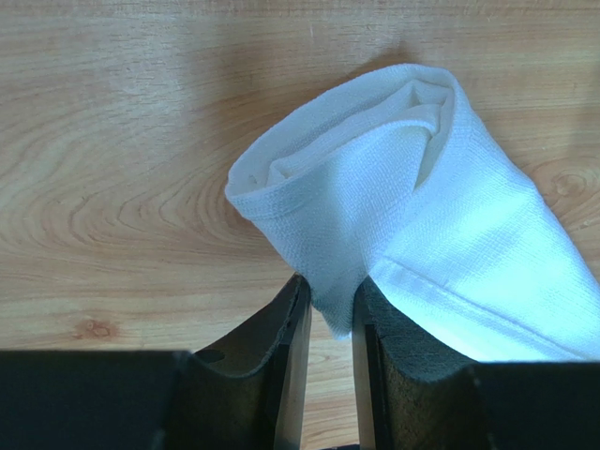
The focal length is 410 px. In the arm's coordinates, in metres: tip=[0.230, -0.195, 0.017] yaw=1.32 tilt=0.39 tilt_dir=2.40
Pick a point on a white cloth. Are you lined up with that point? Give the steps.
White cloth: pixel (382, 191)
Going straight down, the gripper lands at: (331, 278)
Offset right in the image: about 0.015 m
Offset up in the image: about 0.038 m
Image right, in the arm's axes = (cos(yaw), sin(yaw)) = (cos(1.32), sin(1.32)) = (0.248, 0.969)
Image up, in the arm's axes = (-sin(yaw), cos(yaw)) = (-0.969, 0.248)
Move = offset right * image right + offset up * image up = 0.015 * (0.248, 0.969) + 0.038 * (-0.969, 0.248) = (-0.033, 0.024) m
Target = tip + move = (0.230, -0.195) + (-0.033, 0.024) = (0.197, -0.171) m
Length of the move = sqrt((-0.033)^2 + 0.024^2) = 0.041 m
Lined up (within 0.02 m)? 0.041 >= 0.02, so no
